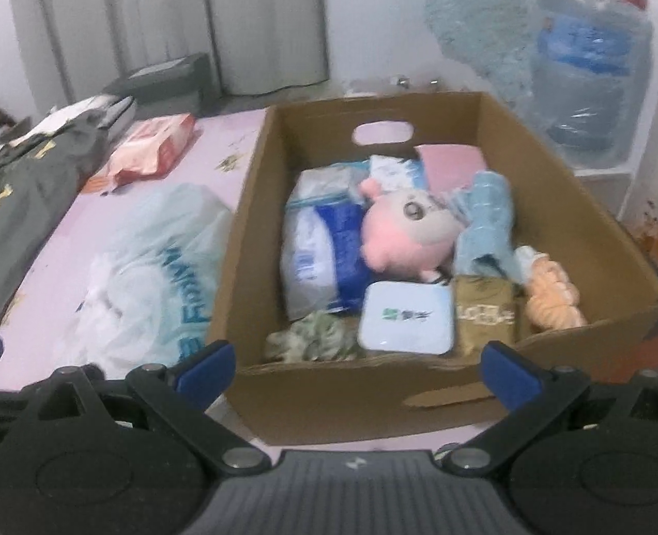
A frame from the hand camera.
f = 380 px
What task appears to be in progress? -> Packing or unpacking a cardboard box.
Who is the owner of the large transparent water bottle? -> The photo cannot show that.
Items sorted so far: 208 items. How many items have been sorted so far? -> 208 items.
Which of these is closer to the viewer: the spot at (555, 301) or the open cardboard box at (548, 182)? -> The spot at (555, 301)
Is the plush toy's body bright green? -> No, it is pink.
